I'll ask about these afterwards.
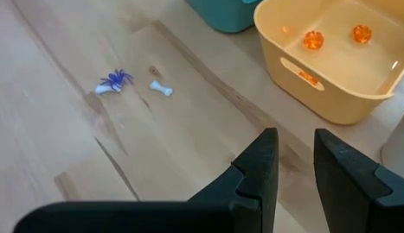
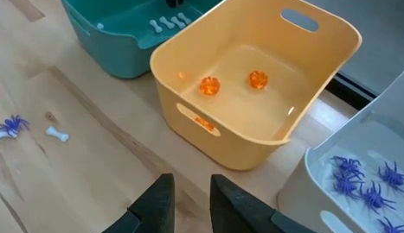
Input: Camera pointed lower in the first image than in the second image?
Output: yes
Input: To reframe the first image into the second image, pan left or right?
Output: right
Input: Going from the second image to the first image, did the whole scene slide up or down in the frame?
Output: up
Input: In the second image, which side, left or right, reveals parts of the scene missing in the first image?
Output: right
